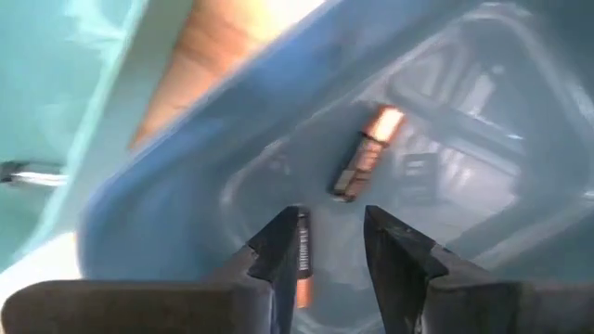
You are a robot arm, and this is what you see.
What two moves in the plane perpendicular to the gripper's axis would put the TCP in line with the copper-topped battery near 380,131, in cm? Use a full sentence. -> To line the gripper up with the copper-topped battery near 380,131 in its own frame, it should move 2.7 centimeters to the right and 2.4 centimeters up.
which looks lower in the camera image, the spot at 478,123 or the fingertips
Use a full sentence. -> The fingertips are lower in the camera image.
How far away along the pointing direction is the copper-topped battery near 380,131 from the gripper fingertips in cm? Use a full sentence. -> The fingertips would come level with the copper-topped battery near 380,131 after a forward move of 4.3 centimeters.
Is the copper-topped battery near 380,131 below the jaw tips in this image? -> No.
